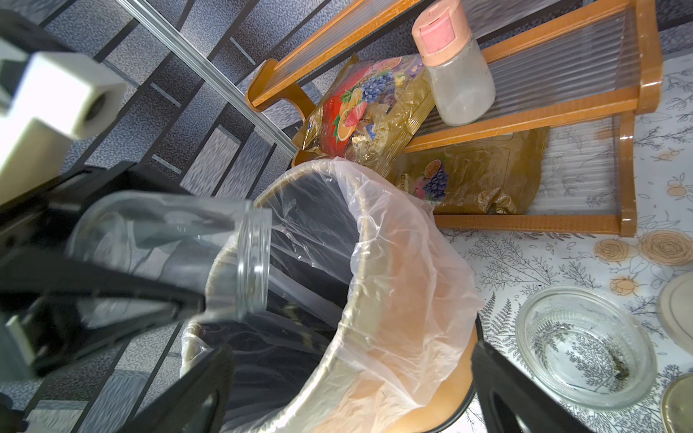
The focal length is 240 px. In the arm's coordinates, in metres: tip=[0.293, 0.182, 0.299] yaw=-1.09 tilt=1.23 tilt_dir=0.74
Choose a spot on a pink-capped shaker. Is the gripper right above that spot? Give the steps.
Pink-capped shaker: at (453, 66)
Going straight down, the gripper lands at: (501, 405)
Gap right in the picture ≈ 0.085 m, ignoring height (the point only appears left of the landing spot because of the viewpoint)
Gap up in the picture ≈ 0.250 m
Picture right, in the arm's axes = (cos(yaw), sin(yaw)) = (cos(-1.09), sin(-1.09)) = (0.462, -0.887)
Picture up, in the arm's axes = (-sin(yaw), cos(yaw)) = (0.887, 0.462)
Move = gap right · picture right + gap up · picture up = 0.085 · (0.462, -0.887) + 0.250 · (0.887, 0.462) = (0.261, 0.040) m
Goal = tip + move = (0.293, 0.182) + (0.261, 0.040) = (0.554, 0.222) m
Distance to move = √(0.261² + 0.040²) = 0.264 m
Lined up (within 0.02 m)? 0.264 ≥ 0.02, so no
